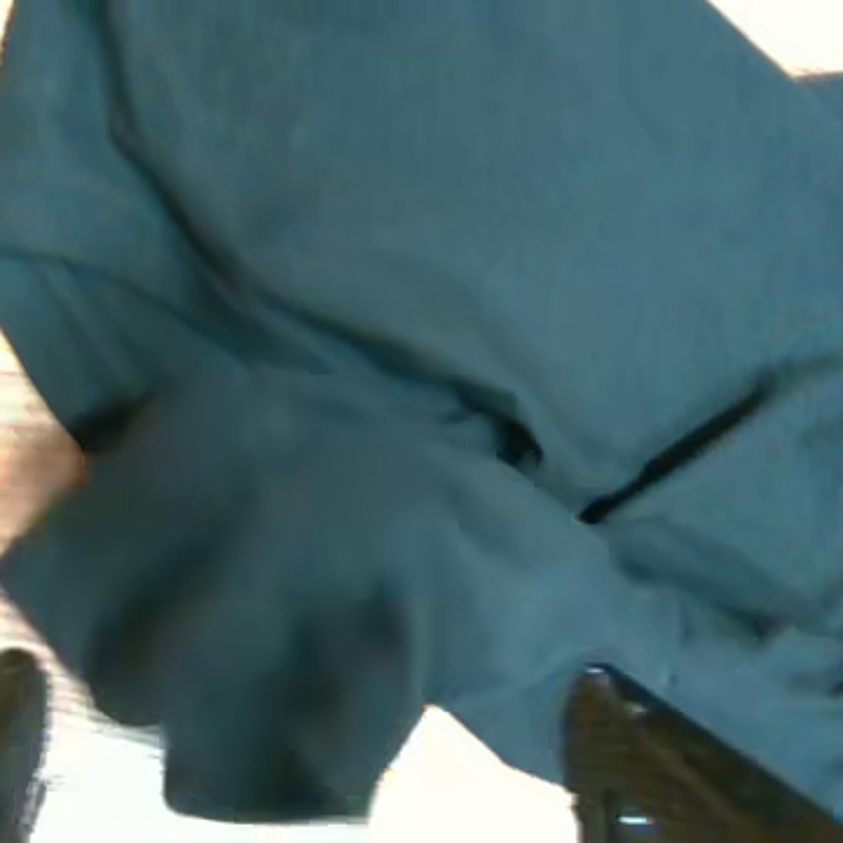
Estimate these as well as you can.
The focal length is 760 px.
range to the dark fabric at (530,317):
26.0 centimeters
